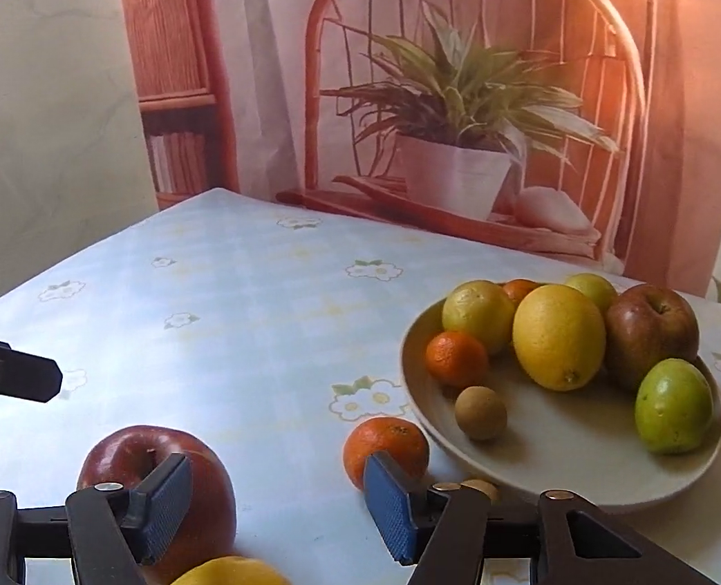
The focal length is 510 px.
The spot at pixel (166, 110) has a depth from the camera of 28.9 inches.
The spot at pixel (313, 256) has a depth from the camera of 18.0 inches.
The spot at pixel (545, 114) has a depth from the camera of 19.8 inches.
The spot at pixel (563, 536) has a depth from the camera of 2.9 inches.
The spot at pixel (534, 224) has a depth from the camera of 22.1 inches.
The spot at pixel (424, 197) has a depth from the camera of 24.4 inches.
